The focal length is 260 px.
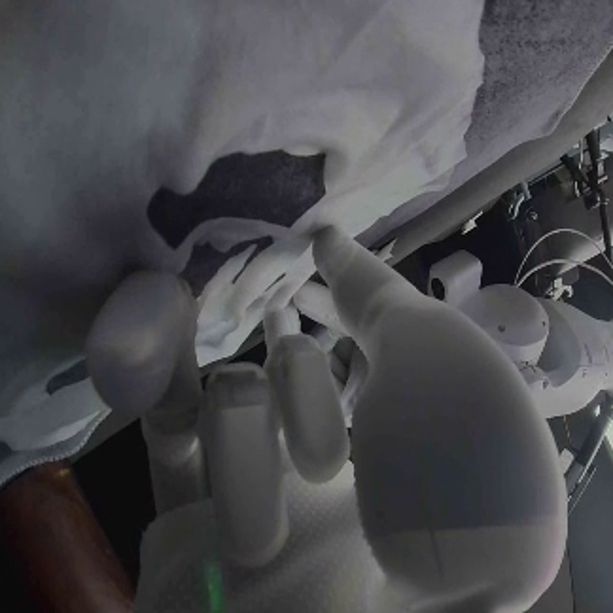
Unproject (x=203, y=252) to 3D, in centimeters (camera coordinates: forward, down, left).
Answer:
(7.8, -1.4, 3.3)

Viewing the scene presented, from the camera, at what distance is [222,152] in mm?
48

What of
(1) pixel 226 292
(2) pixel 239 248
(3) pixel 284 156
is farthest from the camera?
(1) pixel 226 292

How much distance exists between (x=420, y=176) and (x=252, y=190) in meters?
0.10

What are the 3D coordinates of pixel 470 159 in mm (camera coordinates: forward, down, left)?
(134, -80, -101)

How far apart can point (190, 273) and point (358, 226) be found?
0.10 meters

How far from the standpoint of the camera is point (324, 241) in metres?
0.12

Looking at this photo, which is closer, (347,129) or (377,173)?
(347,129)

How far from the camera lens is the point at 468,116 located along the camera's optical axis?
0.265ft

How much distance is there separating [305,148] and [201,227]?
0.106 ft

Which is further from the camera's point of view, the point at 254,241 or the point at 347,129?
the point at 254,241

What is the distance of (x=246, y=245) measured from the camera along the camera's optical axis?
93mm

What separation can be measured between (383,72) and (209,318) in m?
0.11

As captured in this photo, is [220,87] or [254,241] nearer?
[220,87]

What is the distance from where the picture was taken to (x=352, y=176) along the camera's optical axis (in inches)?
3.47

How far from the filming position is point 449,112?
74mm

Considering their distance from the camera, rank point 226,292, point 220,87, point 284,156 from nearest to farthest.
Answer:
1. point 220,87
2. point 284,156
3. point 226,292

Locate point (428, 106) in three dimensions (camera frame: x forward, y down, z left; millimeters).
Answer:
(67, -52, -36)

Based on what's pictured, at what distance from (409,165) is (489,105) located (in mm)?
43

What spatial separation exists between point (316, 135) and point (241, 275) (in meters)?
0.07

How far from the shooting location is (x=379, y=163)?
0.09 meters

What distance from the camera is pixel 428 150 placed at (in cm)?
9.8

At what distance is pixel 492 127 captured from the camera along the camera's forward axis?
0.10 metres
